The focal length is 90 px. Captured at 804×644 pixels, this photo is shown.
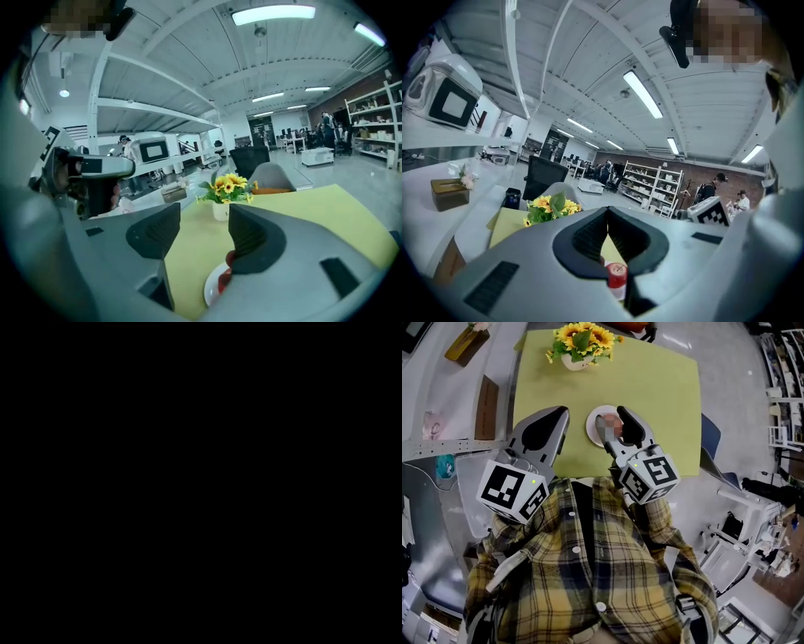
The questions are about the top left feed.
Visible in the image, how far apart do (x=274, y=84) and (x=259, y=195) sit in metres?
4.063

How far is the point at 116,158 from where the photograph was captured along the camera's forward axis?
0.113 meters

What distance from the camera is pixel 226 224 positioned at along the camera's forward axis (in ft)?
1.025

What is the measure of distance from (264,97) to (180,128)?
10.801 ft

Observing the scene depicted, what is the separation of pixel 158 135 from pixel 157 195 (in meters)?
0.683

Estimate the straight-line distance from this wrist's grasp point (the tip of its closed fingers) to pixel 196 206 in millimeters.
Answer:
432

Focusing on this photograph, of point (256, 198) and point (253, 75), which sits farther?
point (253, 75)

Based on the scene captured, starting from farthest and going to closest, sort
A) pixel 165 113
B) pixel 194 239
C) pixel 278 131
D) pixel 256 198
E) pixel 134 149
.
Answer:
pixel 278 131, pixel 165 113, pixel 134 149, pixel 256 198, pixel 194 239

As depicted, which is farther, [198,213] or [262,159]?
[262,159]

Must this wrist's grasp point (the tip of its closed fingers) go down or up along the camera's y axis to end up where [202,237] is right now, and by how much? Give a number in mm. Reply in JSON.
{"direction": "down", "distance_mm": 221}

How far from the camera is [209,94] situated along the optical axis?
2938mm

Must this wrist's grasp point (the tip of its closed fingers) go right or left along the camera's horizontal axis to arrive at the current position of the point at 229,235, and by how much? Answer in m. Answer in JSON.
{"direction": "right", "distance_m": 0.094}

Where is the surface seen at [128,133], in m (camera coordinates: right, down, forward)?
(-0.880, -0.293, 0.930)

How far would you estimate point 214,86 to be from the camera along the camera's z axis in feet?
7.742

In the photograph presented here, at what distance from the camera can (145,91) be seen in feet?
2.910

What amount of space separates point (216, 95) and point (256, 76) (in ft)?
4.932

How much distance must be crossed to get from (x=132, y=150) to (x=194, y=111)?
157.2cm

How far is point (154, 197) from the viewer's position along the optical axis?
0.926m

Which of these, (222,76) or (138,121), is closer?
(138,121)

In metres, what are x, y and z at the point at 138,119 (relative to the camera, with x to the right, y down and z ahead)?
(-0.598, -0.367, 0.750)

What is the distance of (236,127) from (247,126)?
21.22 inches

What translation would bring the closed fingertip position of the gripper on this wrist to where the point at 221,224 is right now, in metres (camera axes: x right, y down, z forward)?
(0.077, 0.200, 0.215)

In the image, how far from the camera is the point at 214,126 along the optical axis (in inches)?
66.96

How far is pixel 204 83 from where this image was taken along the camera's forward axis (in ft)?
7.558

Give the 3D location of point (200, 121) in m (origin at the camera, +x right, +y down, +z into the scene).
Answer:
(-0.042, -0.484, 1.178)

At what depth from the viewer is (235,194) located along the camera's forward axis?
1.067ft

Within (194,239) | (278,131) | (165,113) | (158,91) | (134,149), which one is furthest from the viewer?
(278,131)
